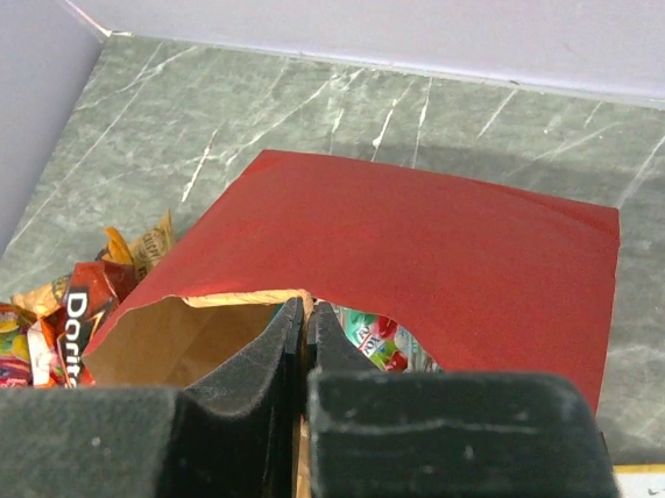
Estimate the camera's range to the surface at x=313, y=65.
About 0.58 metres.
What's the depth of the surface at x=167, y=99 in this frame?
Looks like 0.65 metres.
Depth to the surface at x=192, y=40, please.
Estimated at 0.66 metres.
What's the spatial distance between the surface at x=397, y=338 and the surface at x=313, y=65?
Straight line: 0.36 metres.
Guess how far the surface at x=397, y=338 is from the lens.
That's 0.40 metres.
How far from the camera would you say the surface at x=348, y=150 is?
0.53 metres.
